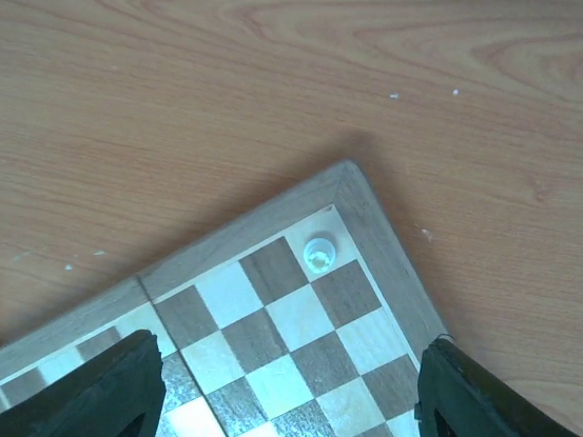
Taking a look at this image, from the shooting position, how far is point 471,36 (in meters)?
0.24

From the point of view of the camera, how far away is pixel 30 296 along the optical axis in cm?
27.8

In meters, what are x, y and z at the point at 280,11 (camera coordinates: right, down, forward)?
(-0.006, -0.126, 0.247)

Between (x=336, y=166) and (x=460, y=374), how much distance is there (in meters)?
0.17

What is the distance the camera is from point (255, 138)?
0.26m

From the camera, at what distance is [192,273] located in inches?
9.44

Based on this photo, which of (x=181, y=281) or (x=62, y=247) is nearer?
(x=181, y=281)

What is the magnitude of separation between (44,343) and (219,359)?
111mm

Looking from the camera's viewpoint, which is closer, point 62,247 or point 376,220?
point 376,220

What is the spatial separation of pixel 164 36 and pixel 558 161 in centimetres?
24.9

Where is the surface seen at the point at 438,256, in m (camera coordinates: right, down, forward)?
(0.089, 0.023, 0.251)

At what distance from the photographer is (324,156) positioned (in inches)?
9.93

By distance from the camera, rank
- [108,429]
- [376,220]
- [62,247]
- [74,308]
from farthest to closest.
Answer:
[62,247] → [74,308] → [376,220] → [108,429]

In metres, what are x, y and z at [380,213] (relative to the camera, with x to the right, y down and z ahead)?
(0.049, -0.003, 0.228)

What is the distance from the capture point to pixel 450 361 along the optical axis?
77 millimetres

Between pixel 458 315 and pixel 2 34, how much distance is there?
34.2cm

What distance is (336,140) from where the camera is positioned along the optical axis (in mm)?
251

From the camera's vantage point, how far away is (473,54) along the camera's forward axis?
239 millimetres

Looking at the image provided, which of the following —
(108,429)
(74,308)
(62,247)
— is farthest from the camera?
(62,247)

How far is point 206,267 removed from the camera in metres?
0.24

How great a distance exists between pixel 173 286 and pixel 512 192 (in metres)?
0.21

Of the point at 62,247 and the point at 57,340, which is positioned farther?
the point at 62,247

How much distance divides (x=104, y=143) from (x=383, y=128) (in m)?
0.18
